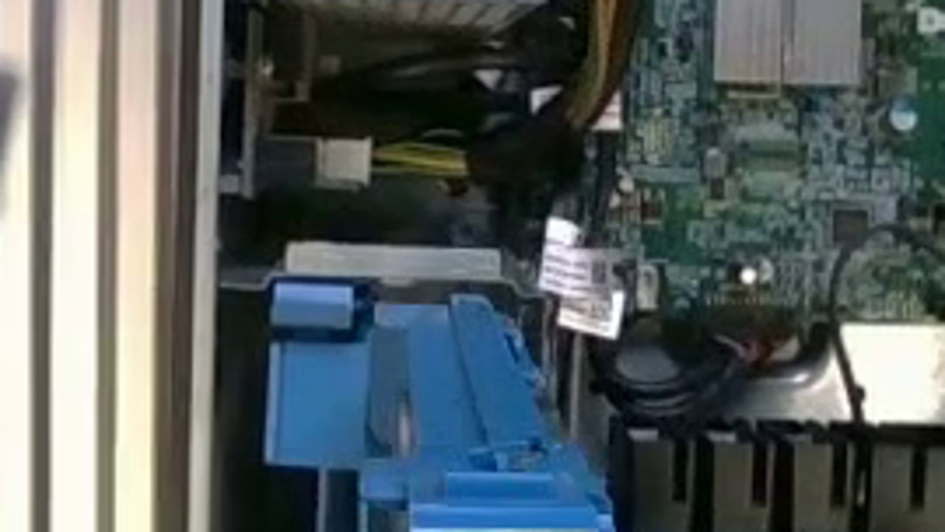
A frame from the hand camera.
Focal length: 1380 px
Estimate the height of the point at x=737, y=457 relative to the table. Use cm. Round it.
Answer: 10
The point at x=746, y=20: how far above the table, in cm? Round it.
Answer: 4
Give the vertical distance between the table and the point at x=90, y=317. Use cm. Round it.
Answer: 0
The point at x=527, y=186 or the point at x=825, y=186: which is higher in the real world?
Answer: point at x=527, y=186
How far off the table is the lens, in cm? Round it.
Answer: 45
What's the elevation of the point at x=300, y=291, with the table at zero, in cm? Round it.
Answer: 17
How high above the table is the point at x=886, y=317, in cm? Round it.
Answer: 3
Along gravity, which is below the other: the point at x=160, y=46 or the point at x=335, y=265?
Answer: point at x=160, y=46
